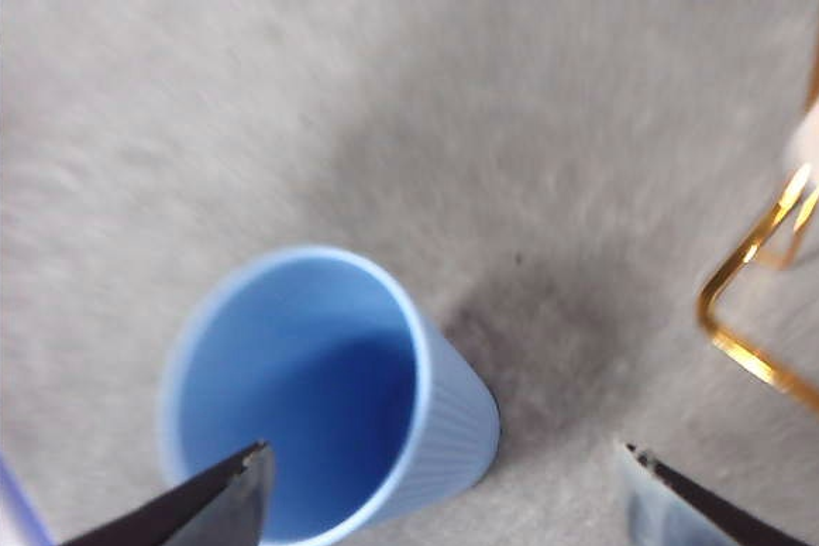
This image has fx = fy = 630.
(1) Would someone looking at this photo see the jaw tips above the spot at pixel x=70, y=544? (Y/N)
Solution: Y.
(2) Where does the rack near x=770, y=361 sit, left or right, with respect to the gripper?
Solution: Right.
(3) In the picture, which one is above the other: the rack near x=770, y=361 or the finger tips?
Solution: The rack near x=770, y=361.
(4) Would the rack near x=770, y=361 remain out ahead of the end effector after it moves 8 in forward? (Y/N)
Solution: N.
